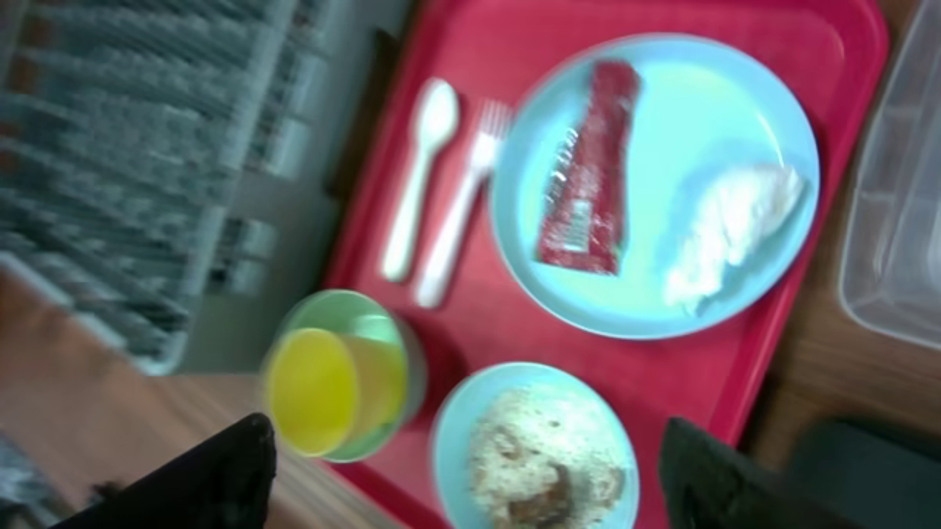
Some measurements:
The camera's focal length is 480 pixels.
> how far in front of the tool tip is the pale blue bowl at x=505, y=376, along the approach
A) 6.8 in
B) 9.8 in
A
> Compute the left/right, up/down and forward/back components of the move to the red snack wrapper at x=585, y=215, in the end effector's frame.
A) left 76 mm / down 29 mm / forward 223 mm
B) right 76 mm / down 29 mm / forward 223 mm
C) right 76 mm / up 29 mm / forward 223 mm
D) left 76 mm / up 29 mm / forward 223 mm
B
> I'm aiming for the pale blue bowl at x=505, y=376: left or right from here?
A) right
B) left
A
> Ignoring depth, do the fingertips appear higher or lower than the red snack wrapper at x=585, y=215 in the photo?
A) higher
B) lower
B
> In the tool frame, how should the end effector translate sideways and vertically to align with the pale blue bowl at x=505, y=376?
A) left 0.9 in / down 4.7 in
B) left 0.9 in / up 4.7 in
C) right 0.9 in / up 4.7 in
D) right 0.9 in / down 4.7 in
D
